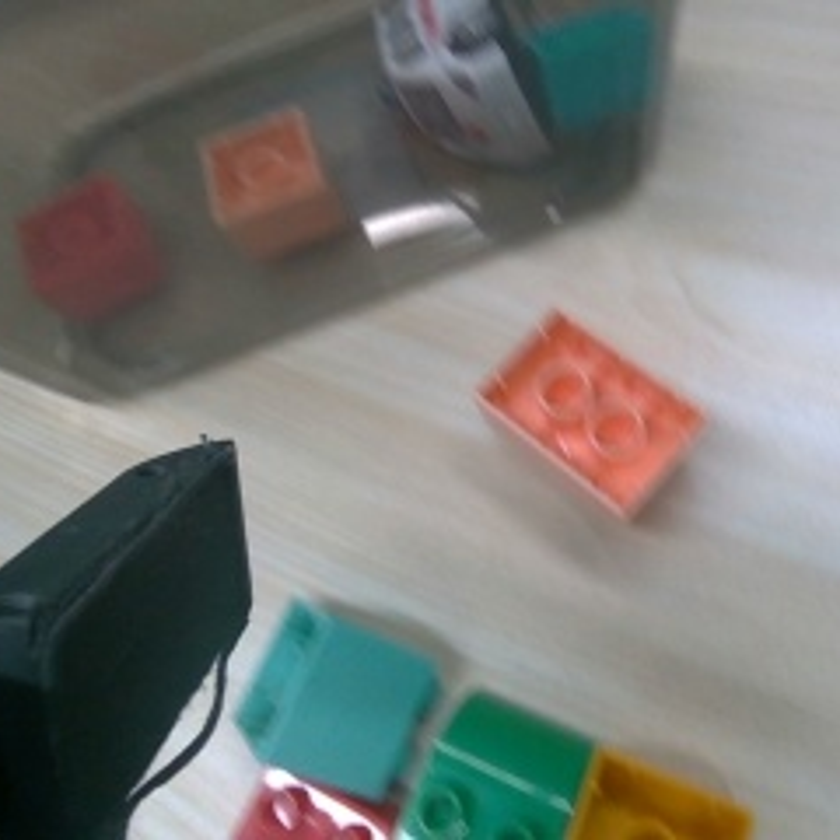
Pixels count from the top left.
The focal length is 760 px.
Is the width of the orange block at pixel [579, 404] greater than 0.07 m? Yes or no? No.
Judging by the photo, is the teal block at pixel [344, 691] more to the left or more to the right than the orange block at pixel [579, 404]? left
When the teal block at pixel [344, 691] is moved to the green block at pixel [498, 792], does it go right or left in the photo? right
To get the teal block at pixel [344, 691] to the orange block at pixel [579, 404], which way does it have to go in the frame: down or up? up
